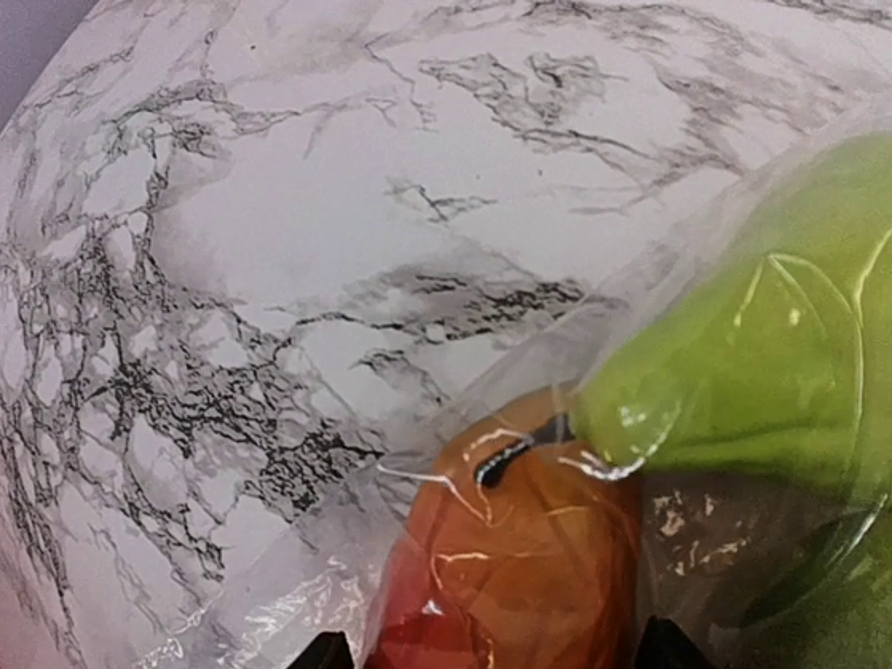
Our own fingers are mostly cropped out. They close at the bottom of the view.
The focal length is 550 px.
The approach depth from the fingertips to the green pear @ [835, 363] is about 1.5 centimeters.
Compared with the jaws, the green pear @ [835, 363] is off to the right.
